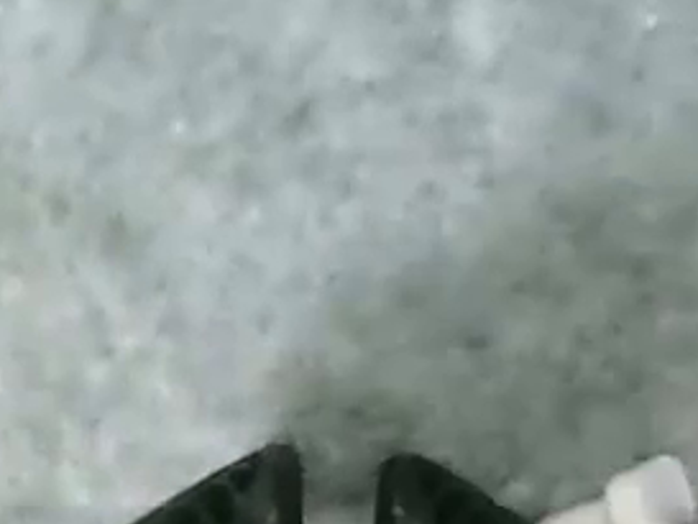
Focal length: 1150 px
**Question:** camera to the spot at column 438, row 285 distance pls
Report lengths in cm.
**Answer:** 10.7

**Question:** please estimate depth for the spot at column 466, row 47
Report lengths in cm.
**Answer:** 9.6

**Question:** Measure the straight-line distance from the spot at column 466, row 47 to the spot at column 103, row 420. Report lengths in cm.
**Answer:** 5.3

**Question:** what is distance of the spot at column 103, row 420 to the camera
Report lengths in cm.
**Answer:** 11.8

